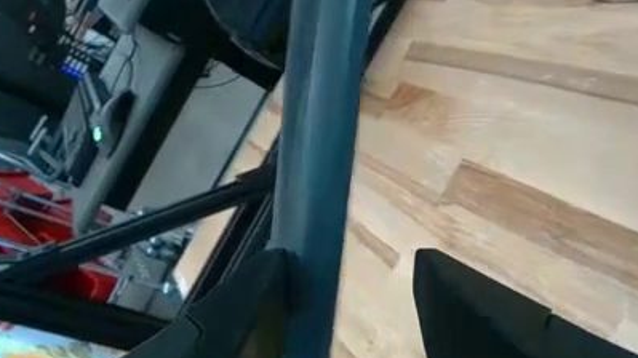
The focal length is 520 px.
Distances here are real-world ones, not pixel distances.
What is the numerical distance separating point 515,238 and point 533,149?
0.212ft

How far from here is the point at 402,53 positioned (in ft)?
1.735

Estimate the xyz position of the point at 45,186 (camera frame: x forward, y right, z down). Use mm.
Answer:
(2805, -1514, 40)

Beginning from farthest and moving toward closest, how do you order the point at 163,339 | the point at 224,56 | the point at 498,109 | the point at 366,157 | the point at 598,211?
the point at 224,56
the point at 366,157
the point at 498,109
the point at 598,211
the point at 163,339

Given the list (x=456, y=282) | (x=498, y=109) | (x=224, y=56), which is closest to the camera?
(x=456, y=282)

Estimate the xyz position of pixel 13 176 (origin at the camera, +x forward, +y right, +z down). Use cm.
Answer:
(268.3, -162.3, -1.3)

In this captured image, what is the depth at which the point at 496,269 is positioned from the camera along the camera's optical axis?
1.129ft

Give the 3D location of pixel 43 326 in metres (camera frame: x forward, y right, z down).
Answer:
(0.495, -0.270, 0.145)

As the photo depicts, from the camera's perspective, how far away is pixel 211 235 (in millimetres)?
673

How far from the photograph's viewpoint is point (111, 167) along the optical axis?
2.684 feet

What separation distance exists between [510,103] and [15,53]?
4218mm

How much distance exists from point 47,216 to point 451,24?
8.213 feet

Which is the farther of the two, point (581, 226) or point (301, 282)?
point (581, 226)

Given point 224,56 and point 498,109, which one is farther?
point 224,56

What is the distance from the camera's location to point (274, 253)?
98 millimetres

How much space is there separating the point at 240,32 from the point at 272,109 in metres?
0.218

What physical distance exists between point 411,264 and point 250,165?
1.118 ft

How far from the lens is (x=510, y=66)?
16.00 inches

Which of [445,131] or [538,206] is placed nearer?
[538,206]

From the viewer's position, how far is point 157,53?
86.6 centimetres

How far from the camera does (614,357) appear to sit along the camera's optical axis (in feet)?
0.209

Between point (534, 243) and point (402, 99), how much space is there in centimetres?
21.2

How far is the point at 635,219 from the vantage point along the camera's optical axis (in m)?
0.289
